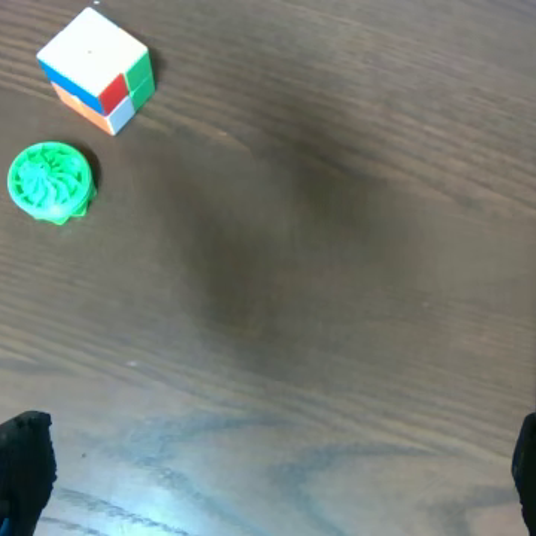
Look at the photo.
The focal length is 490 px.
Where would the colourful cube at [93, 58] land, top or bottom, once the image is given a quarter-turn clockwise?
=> Top.
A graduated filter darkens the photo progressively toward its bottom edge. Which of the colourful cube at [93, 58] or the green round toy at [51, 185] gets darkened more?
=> The green round toy.
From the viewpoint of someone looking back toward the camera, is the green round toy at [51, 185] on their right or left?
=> Right.
